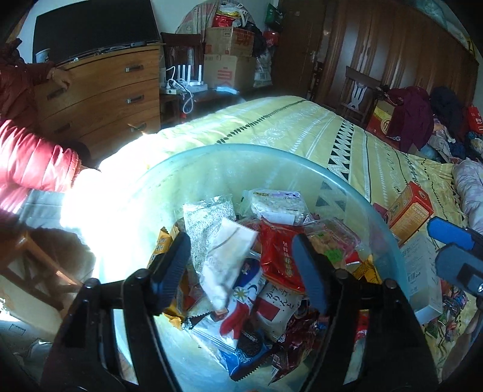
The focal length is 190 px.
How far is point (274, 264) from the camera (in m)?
0.17
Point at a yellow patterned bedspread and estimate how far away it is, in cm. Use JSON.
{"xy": [292, 124], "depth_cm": 71.6}
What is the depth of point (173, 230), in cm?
22.0
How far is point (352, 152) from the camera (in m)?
0.67
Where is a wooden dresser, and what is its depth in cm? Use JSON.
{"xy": [109, 105], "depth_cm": 70.7}
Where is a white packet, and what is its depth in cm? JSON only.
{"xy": [282, 207], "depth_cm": 23.4}
